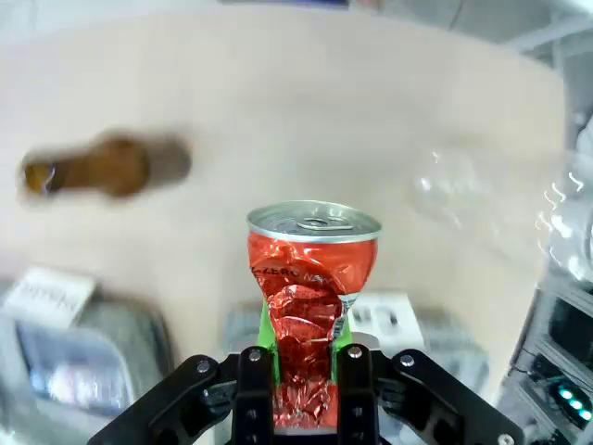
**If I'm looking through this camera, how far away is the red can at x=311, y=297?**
Close to 4.7 in.

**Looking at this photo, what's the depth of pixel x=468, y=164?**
Roughly 12.5 in.

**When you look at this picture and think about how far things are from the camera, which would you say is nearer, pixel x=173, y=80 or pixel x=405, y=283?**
Pixel x=173, y=80, I think.

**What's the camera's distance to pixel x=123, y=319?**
Roughly 11.9 in from the viewpoint.

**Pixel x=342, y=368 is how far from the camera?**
It's about 4.1 in away.

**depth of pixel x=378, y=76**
I'd say 11.7 in.

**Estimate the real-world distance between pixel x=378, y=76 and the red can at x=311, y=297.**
approx 10.1 in

